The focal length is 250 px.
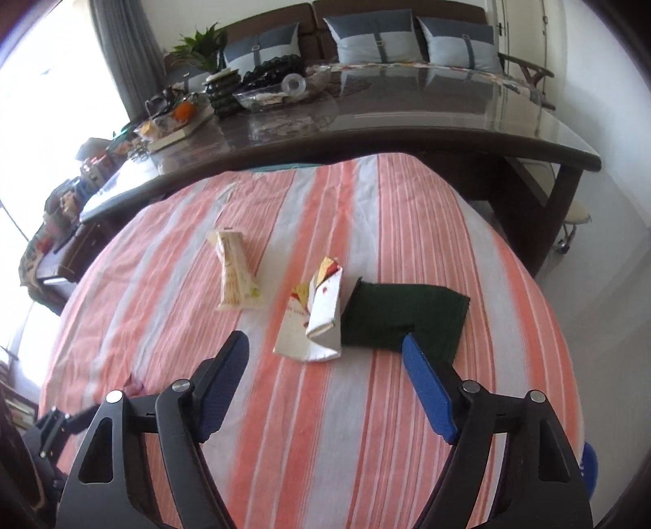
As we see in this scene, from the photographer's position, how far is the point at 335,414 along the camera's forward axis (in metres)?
0.14

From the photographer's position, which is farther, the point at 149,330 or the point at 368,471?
the point at 149,330

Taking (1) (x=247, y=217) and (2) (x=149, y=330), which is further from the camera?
(1) (x=247, y=217)

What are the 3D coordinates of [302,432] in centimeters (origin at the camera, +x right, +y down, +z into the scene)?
(-1.3, 10.3, 13.5)

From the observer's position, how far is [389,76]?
0.57 metres

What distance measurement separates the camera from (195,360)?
0.18 metres

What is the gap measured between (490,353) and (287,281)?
0.17m

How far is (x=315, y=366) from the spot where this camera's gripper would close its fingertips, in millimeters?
44

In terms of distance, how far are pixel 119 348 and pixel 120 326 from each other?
30mm

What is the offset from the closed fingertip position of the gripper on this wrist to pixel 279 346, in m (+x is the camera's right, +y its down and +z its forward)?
(-0.032, 0.019, 0.043)

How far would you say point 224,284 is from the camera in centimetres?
19.0

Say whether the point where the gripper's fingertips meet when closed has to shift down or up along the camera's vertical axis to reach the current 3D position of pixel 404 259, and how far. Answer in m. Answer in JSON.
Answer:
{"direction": "up", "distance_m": 0.044}

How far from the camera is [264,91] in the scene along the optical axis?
1.445 feet

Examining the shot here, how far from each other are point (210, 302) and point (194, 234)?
4.52 inches

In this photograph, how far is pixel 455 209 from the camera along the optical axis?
0.698 feet

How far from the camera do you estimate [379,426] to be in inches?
5.06

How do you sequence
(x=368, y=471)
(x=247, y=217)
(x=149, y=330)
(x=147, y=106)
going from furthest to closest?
(x=147, y=106)
(x=247, y=217)
(x=149, y=330)
(x=368, y=471)

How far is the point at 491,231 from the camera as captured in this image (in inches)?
7.72

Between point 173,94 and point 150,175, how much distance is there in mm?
1429

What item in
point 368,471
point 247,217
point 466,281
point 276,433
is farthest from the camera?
point 247,217

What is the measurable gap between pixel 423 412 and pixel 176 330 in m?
0.21

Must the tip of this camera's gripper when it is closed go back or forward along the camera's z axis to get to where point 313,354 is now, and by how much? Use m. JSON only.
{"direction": "forward", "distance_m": 0.031}

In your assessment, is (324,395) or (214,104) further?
(214,104)

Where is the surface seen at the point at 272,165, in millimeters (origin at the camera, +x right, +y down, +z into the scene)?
(-76, -157, 352)

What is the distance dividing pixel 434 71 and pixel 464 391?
1018mm

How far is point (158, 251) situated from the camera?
27.6 centimetres

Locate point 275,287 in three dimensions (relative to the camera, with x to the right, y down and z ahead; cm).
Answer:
(-4.0, 1.5, 20.9)
